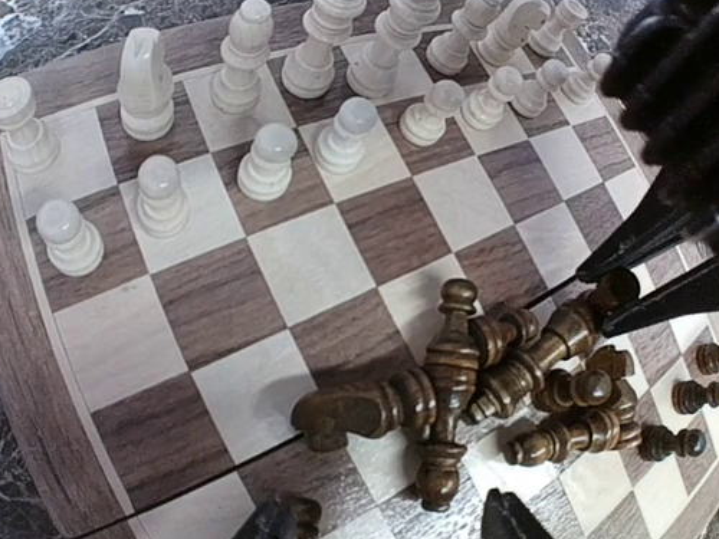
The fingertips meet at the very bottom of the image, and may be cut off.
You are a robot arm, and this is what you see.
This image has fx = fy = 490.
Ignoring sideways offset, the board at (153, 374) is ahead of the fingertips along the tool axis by 3.5 centimeters.
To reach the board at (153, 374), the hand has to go left.
